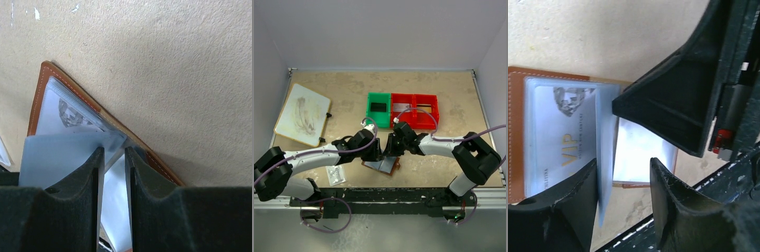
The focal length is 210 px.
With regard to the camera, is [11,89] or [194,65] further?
[11,89]

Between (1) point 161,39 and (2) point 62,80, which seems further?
(2) point 62,80

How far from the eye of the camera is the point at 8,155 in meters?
0.285

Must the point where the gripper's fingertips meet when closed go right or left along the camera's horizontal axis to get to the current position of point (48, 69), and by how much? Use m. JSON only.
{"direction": "left", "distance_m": 0.050}

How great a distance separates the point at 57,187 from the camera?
75 mm

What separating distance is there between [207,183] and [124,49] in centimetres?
9.6

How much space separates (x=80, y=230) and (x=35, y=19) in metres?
0.146

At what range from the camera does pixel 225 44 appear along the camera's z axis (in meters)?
0.093

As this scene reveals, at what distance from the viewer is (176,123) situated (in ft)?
0.402

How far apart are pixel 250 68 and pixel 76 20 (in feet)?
0.331

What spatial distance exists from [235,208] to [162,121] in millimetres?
97

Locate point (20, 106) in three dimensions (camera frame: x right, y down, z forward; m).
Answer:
(-0.108, -0.020, 0.207)

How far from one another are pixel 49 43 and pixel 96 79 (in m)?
0.046

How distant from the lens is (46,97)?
6.38 inches

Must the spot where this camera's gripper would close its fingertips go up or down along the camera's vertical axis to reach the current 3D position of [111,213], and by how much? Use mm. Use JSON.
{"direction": "down", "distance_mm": 60}

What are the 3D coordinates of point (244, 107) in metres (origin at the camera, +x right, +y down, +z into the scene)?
(0.057, -0.009, 0.100)

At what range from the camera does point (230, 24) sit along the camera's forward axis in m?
0.089

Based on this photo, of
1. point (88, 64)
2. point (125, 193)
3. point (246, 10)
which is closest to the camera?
point (246, 10)

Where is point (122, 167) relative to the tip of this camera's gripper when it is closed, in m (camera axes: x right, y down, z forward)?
(0.006, 0.013, 0.008)

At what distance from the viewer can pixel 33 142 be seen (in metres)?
0.152

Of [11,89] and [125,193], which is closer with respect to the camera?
[125,193]

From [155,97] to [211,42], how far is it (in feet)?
0.135

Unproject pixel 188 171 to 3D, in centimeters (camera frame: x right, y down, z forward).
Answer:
(4.0, 2.9, 13.4)

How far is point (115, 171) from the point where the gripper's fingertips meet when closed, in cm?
2.2

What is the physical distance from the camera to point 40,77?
0.531ft

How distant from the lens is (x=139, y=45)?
113 mm

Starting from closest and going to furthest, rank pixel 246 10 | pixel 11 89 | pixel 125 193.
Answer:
1. pixel 246 10
2. pixel 125 193
3. pixel 11 89
